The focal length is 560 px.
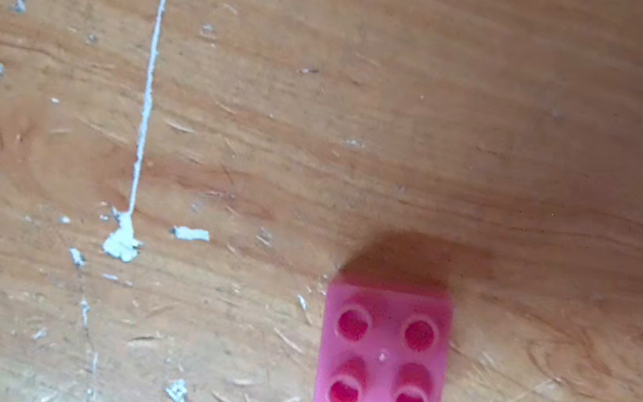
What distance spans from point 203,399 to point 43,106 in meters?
0.092

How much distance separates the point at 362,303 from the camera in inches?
5.40

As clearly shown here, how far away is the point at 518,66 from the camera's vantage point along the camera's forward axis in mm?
150

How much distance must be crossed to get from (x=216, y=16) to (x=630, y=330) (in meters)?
0.141

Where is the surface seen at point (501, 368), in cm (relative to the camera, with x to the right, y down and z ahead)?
(5.1, 4.4, 15.1)

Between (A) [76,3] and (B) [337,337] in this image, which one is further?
(A) [76,3]

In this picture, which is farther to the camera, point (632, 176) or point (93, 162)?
point (93, 162)

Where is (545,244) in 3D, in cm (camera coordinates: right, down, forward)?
(6.2, 1.1, 14.9)

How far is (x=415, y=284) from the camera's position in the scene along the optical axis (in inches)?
6.09

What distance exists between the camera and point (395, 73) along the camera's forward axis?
0.155m

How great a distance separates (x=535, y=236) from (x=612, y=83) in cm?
4.4

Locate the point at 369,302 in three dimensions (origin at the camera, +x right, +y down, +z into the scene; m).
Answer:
(0.012, 0.024, 0.137)

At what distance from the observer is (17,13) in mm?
171

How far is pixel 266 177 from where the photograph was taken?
160 mm

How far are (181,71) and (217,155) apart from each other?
24 mm

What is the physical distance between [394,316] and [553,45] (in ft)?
0.264

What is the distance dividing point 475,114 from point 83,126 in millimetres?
112

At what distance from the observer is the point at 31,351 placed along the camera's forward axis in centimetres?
17.1

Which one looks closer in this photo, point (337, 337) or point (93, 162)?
point (337, 337)

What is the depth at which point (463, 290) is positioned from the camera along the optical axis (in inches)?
6.01

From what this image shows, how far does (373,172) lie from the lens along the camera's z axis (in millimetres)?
156
